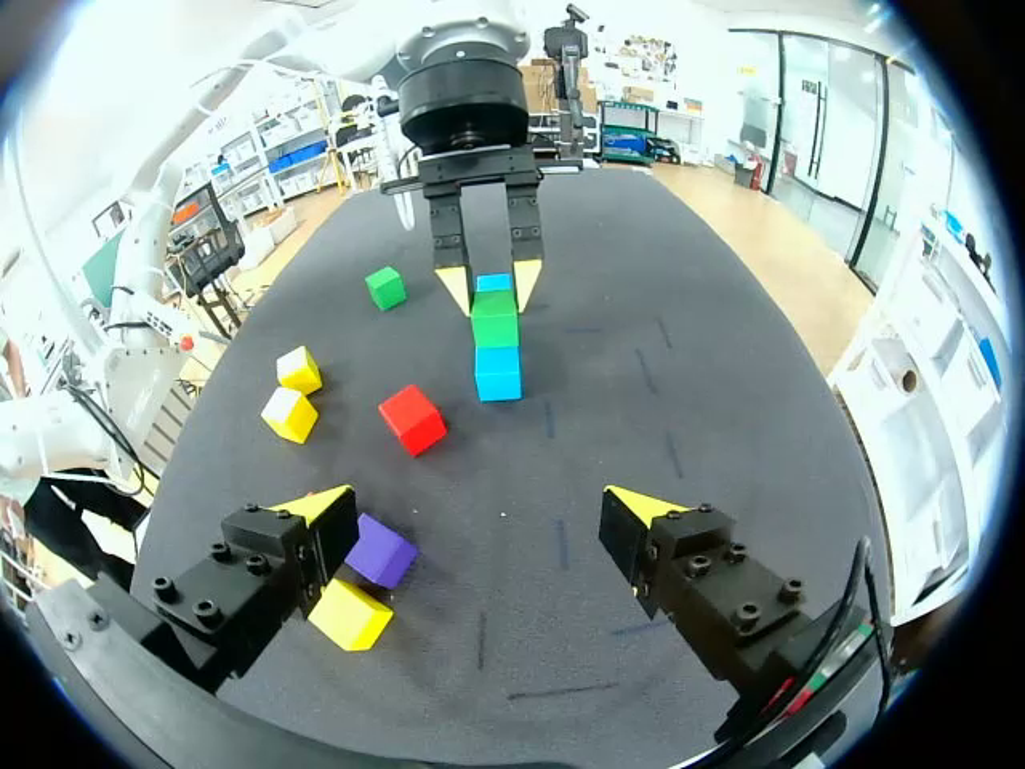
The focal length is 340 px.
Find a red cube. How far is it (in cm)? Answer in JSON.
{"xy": [410, 415], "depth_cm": 21.0}
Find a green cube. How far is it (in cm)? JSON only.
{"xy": [386, 287], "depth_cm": 32.3}
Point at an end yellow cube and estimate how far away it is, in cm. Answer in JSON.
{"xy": [297, 367], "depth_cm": 25.1}
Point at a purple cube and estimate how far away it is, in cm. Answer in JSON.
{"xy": [381, 556], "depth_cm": 15.0}
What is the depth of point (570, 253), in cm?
37.3
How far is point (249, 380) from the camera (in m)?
0.30
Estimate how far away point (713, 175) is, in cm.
291.3
